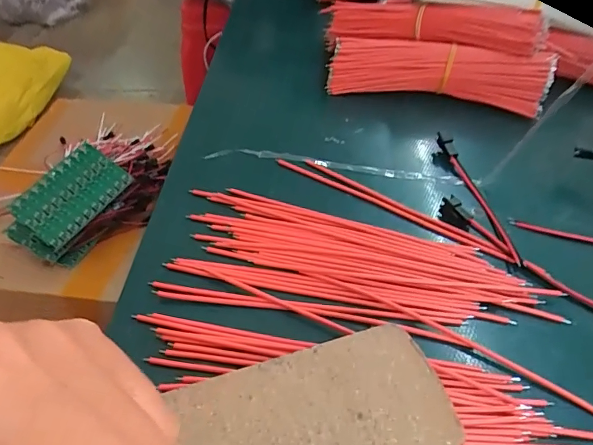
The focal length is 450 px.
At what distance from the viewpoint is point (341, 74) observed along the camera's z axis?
1.053 ft

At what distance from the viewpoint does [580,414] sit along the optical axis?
17.2 centimetres

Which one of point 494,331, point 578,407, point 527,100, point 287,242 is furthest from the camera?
point 527,100

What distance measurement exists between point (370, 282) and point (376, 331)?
0.04 metres

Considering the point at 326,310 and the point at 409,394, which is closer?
the point at 409,394

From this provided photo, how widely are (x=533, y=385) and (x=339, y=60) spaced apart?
0.781 feet

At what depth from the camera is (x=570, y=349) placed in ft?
0.63

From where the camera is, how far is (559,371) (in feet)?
0.62

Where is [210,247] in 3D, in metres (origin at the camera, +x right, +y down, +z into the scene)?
(-0.044, 0.013, 0.231)

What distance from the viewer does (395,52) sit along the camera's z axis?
0.33 m

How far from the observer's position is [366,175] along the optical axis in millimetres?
269

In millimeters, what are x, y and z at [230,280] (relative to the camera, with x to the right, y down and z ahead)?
(-32, 28, 216)

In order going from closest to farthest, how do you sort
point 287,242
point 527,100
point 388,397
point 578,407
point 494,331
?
point 388,397, point 578,407, point 494,331, point 287,242, point 527,100

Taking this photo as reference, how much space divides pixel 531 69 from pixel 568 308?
175 millimetres

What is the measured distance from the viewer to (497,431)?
0.543 feet

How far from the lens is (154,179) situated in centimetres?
69.5

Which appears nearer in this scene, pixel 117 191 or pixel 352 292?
pixel 352 292

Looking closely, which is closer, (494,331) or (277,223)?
(494,331)

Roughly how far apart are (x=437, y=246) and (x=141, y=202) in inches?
21.65

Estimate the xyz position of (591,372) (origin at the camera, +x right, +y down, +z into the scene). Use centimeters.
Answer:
(12.1, 6.2, 18.5)

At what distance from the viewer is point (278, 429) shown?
0.475 ft

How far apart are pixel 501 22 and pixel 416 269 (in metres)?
0.22

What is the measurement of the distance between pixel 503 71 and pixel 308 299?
218 millimetres
